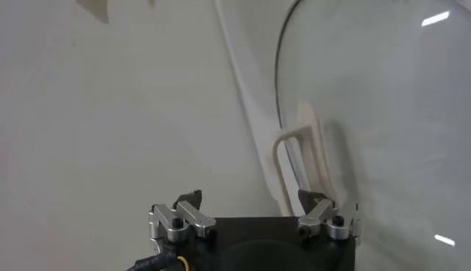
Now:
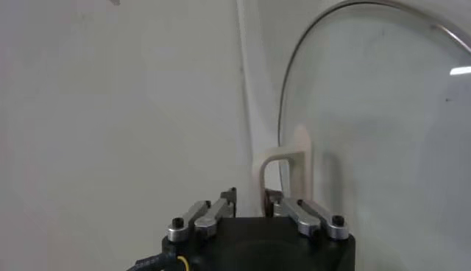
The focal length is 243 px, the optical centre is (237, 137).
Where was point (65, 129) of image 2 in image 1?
[76, 151]
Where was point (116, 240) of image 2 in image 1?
[141, 247]
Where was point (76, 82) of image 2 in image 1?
[78, 106]
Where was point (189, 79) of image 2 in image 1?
[182, 84]
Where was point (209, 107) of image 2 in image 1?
[205, 107]
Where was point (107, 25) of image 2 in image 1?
[97, 47]
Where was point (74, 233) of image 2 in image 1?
[101, 247]
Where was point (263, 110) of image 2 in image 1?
[256, 99]
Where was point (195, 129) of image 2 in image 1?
[196, 130]
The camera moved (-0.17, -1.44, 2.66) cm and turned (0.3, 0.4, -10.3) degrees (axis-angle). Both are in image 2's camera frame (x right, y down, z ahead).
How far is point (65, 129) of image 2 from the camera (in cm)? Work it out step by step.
Match in image 1: (76, 151)
Lens distortion: small
With the camera's turn undone = (76, 151) rotated by (-0.3, -0.4, 10.3) degrees = (74, 123)
Disparity in x = 74 - 65 = 9 px, too small to triangulate
Estimated depth ≈ 50.8 cm
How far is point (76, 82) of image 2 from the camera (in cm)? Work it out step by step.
Match in image 1: (78, 106)
Lens distortion: small
With the camera's turn undone = (78, 106) rotated by (-0.3, -0.4, 10.3) degrees = (84, 79)
Disparity in x = 84 - 76 = 8 px, too small to triangulate
Estimated depth ≈ 49.8 cm
